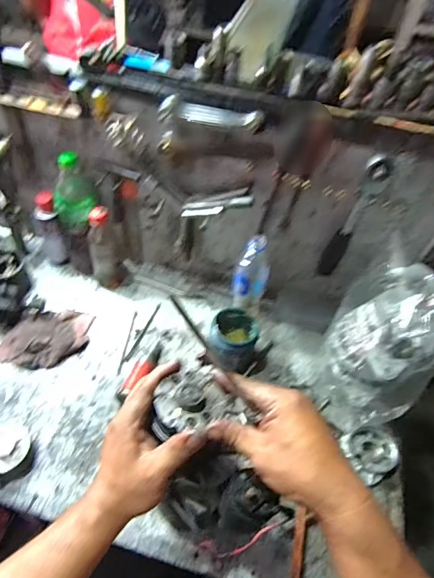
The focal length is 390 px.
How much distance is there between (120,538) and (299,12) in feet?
6.683

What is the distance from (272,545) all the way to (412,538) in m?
1.459

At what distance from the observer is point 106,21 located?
1.606 m

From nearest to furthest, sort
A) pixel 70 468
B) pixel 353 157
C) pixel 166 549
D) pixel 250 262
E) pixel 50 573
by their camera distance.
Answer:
1. pixel 50 573
2. pixel 166 549
3. pixel 70 468
4. pixel 353 157
5. pixel 250 262

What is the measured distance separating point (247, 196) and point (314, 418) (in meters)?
0.449

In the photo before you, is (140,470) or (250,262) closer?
(140,470)

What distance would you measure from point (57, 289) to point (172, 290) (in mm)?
260

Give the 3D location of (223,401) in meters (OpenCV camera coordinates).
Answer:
(0.005, 0.116, 0.387)

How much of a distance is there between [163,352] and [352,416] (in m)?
0.377

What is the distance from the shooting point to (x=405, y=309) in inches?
24.84

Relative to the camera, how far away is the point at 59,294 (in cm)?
84.7

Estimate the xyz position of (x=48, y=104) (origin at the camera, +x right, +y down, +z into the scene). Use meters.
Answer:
(-0.292, -0.306, 0.684)

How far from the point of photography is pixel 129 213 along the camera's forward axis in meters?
0.844

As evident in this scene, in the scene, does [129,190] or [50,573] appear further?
[129,190]

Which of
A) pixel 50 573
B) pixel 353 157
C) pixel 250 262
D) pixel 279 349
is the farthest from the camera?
pixel 279 349

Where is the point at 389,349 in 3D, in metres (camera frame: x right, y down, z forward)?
(0.270, 0.104, 0.653)

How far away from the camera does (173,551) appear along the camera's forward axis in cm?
53.9

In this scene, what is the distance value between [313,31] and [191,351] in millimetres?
1678

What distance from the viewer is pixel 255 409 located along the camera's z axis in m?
0.369

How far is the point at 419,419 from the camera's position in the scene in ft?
6.007

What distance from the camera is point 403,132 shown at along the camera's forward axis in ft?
2.094

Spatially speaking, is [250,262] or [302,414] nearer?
[302,414]

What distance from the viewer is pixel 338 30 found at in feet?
6.462
